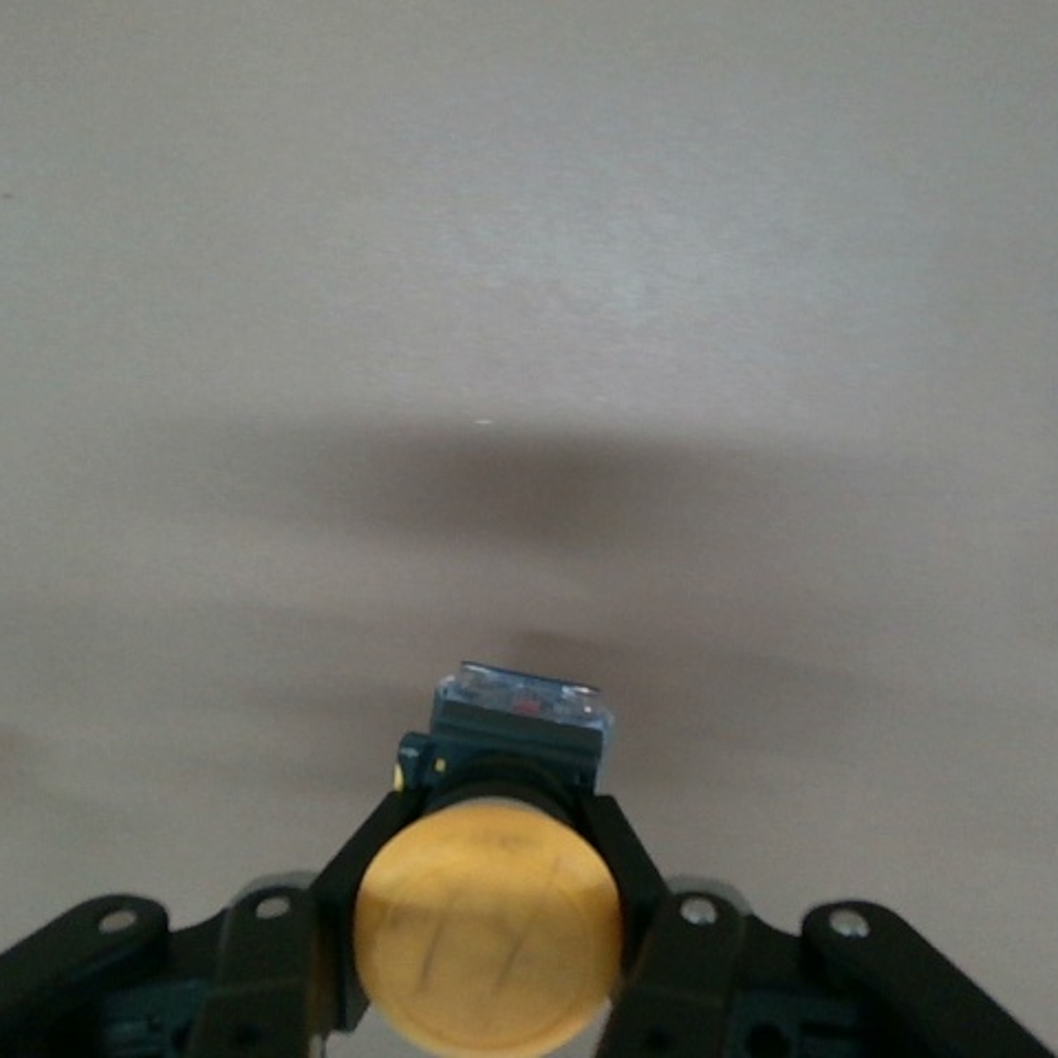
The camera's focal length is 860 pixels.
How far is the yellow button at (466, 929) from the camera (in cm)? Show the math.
True size ≈ 3.7 cm
Endpoints: (355, 929), (620, 929)
Size in pixels = 620 - 355 = 265 px
Distance from the camera = focal length · true size / size in pixels = 860 · 3.7 / 265 = 12.0 cm
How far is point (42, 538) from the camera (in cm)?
24.8
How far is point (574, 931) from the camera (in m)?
0.12
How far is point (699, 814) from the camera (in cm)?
26.1
